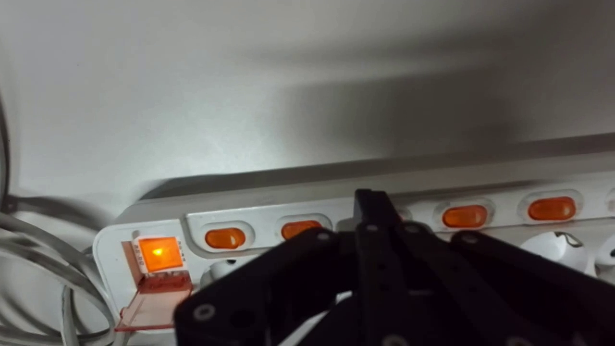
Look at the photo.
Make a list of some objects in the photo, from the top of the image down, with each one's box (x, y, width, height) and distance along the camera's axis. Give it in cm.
- white power strip: [93, 155, 522, 160]; 17.9 cm
- white cable: [0, 213, 129, 133]; 21.3 cm

